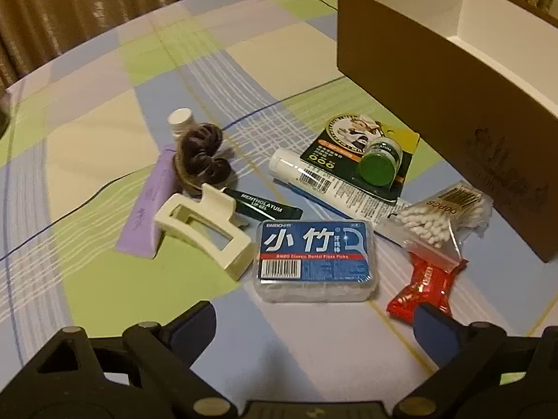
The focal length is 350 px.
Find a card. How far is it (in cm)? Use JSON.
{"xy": [376, 155], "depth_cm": 28.0}
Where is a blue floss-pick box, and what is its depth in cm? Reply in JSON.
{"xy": [317, 258], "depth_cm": 24.1}
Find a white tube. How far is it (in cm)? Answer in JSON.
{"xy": [322, 186], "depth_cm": 28.9}
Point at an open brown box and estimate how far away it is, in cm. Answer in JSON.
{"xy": [421, 75], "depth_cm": 30.1}
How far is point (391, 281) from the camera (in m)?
0.262
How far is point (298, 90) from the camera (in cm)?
40.1
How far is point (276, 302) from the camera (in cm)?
25.4
